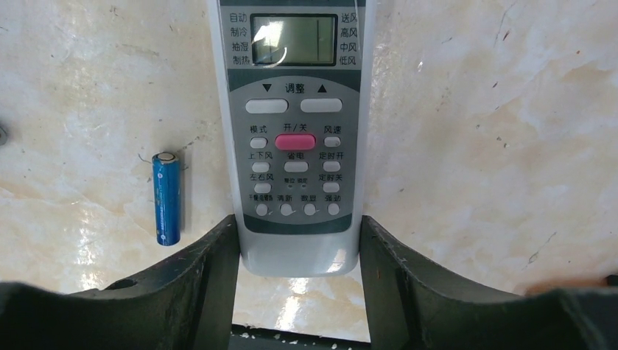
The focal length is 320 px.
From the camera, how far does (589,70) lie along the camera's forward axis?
13.0cm

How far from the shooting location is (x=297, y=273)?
0.142m

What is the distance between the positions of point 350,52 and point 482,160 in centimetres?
8.5

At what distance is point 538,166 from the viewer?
14.9 centimetres

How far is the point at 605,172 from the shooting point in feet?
0.501

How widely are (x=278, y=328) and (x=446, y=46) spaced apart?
6.68 inches

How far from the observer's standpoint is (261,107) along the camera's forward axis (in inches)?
4.34

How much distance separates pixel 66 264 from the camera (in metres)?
0.157

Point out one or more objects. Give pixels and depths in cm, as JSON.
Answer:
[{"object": "remote control", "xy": [292, 109], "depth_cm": 11.1}, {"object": "blue battery", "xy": [166, 200], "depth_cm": 13.4}, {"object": "beige marbled counter", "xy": [477, 146], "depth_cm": 14.2}]

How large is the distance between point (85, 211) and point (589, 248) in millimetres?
261

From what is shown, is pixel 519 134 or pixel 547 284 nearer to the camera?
pixel 519 134

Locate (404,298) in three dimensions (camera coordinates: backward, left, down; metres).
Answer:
(-0.079, -0.024, 0.031)

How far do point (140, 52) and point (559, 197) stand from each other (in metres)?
0.201

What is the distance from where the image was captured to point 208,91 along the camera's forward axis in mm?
125

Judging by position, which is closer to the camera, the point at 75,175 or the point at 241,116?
the point at 241,116

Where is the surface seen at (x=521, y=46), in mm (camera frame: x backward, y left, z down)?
(-124, -84, -51)

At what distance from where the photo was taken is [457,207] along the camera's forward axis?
156 mm
